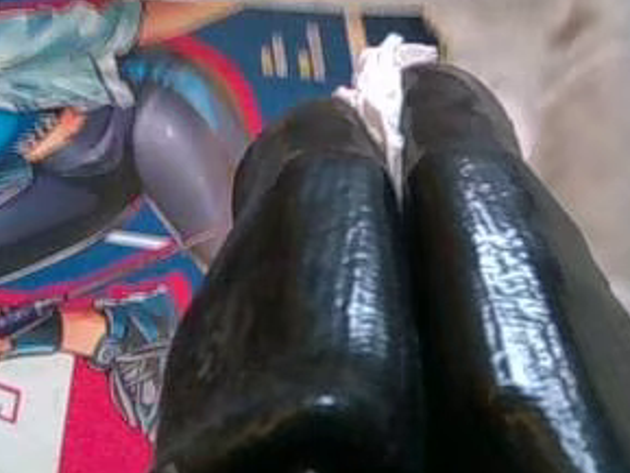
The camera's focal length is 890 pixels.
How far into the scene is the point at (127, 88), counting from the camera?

About 24.4 centimetres.

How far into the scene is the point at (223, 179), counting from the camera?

About 22.3 centimetres.

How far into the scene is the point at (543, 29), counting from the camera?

About 24.7 centimetres.

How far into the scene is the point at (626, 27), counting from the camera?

About 24.2 centimetres.

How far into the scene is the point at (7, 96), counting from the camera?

About 25.0 centimetres.

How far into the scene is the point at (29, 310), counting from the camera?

About 21.3 centimetres.

